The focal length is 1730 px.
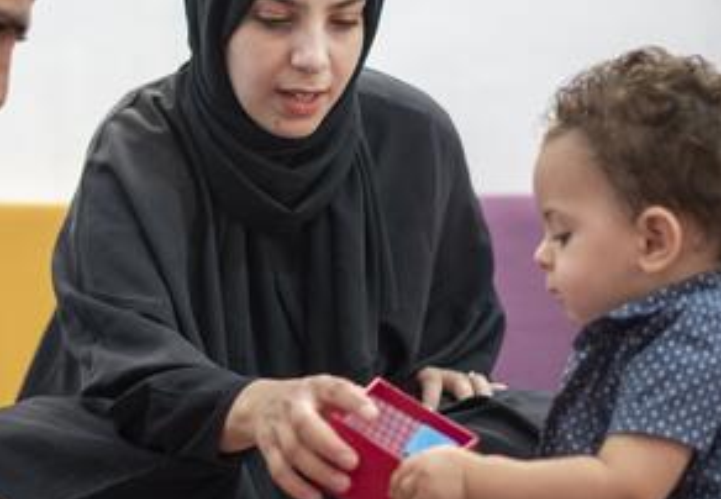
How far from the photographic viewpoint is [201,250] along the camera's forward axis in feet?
7.21

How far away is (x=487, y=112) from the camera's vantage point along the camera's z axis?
350 centimetres

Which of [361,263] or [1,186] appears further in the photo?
[1,186]

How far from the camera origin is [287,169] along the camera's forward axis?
2.21 m

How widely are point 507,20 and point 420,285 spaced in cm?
132

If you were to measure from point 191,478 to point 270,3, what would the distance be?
59 centimetres

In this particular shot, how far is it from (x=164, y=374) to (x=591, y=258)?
22.8 inches

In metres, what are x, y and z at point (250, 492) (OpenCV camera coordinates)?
(-0.13, 0.30, 2.11)

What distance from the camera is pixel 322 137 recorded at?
223cm

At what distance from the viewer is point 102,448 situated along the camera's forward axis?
6.77ft

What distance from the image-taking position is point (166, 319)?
2.07m

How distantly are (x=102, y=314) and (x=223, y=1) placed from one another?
1.42ft

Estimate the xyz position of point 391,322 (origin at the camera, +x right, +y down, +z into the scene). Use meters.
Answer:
(0.04, 0.10, 2.27)

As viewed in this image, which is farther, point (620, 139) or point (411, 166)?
point (411, 166)

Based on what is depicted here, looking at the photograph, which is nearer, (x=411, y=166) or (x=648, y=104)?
(x=648, y=104)

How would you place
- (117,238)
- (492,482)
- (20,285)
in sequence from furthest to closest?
(20,285) > (117,238) > (492,482)

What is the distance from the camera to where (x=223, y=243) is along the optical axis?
2225 mm

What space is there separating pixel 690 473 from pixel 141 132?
97 centimetres

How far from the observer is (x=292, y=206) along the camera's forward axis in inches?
87.9

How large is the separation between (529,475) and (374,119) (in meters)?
0.98

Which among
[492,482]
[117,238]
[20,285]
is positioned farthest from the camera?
[20,285]

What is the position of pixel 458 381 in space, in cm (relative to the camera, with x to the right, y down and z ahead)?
(12, 17, 223)

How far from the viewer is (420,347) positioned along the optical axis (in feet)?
7.81
